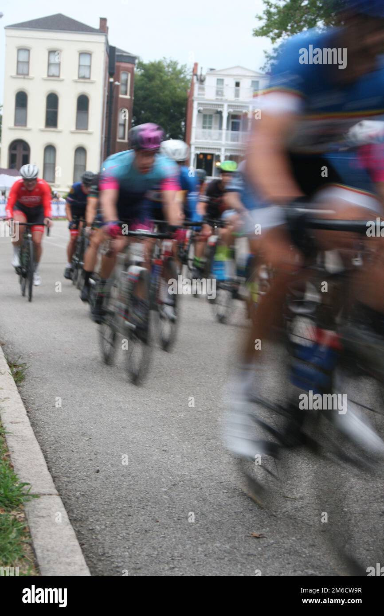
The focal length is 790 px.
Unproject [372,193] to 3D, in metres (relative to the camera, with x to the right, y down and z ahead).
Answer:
(0.67, -0.42, 2.95)

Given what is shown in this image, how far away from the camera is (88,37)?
6338cm

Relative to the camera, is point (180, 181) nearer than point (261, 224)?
No

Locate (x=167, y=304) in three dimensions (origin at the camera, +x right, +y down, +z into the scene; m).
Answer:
(-0.22, -0.03, 7.23)

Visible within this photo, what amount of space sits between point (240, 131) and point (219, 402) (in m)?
2.94

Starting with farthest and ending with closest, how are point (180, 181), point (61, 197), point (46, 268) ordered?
point (61, 197) > point (46, 268) > point (180, 181)

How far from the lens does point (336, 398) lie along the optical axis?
276 cm

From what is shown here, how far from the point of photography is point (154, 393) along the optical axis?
19.6 feet

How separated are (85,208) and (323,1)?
10.8 m

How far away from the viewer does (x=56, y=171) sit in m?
57.4

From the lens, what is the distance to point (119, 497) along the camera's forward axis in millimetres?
3809

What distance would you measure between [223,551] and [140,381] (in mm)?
3052

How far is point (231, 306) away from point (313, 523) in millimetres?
6273

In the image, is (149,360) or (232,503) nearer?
(232,503)

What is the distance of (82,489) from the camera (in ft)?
12.8

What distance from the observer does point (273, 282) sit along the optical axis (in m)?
3.01

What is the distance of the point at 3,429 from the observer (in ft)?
14.9

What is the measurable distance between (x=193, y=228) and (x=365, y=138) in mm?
8375

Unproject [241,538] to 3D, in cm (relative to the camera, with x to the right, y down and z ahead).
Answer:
(21, 97, 335)

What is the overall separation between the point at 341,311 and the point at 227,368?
14.0 ft

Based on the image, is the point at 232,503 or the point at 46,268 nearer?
the point at 232,503

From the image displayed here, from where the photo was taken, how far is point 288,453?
10.2ft

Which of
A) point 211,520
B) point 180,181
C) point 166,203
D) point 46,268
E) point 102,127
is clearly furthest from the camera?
point 102,127
